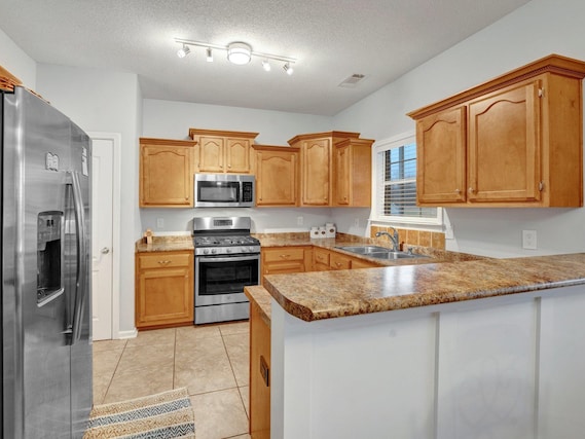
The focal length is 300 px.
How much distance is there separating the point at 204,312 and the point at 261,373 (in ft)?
7.62

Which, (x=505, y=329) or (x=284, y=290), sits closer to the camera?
(x=284, y=290)

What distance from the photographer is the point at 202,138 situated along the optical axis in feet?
12.6

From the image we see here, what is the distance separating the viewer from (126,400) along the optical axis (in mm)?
2120

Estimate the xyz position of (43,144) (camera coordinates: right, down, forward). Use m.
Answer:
(-0.98, -0.29, 1.14)

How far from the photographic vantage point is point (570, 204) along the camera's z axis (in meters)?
1.83

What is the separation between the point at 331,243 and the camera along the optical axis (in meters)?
4.18

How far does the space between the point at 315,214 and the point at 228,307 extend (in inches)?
79.0

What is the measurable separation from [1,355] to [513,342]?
5.97 ft

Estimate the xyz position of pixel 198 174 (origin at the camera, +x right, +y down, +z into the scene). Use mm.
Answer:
(-1205, -579, 3807)

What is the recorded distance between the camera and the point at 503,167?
196 centimetres

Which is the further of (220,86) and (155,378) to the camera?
(220,86)

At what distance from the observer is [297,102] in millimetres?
4156

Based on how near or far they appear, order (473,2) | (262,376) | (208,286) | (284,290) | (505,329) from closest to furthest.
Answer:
1. (284,290)
2. (505,329)
3. (262,376)
4. (473,2)
5. (208,286)

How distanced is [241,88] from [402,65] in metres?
1.81

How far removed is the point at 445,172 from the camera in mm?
2386

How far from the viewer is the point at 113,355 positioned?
9.10ft

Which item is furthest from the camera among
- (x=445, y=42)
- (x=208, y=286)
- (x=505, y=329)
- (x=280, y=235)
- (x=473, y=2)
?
(x=280, y=235)

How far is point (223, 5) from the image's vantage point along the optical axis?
6.96ft

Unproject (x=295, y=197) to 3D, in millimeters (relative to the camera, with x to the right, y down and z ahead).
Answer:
(32, -308, 4307)

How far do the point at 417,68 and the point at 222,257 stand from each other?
2915mm

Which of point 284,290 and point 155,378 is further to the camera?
point 155,378

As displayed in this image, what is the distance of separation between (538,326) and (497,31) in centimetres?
226
